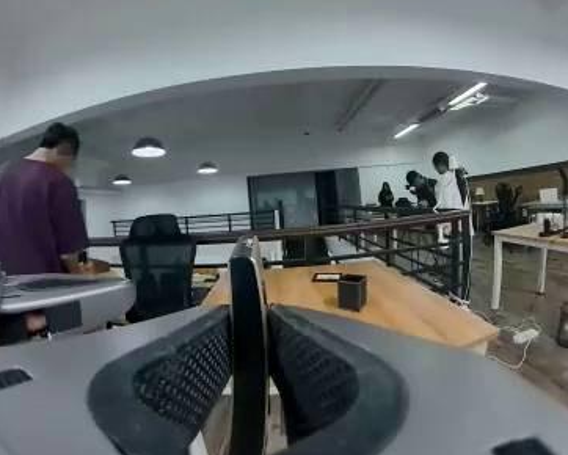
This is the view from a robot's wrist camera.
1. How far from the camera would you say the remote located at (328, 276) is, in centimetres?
138
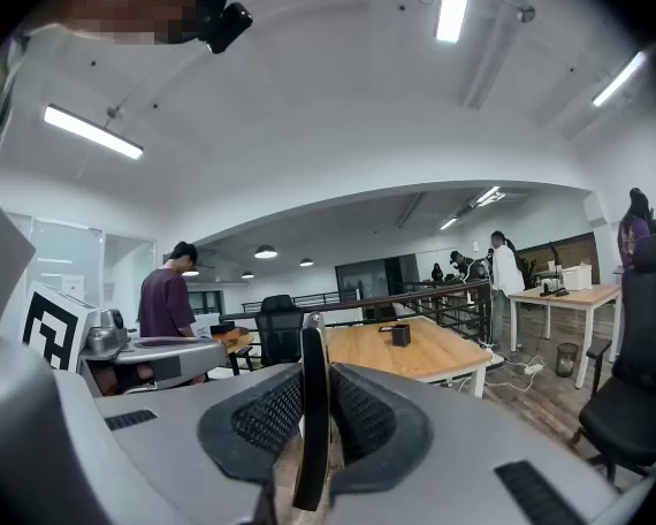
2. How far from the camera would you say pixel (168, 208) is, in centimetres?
262
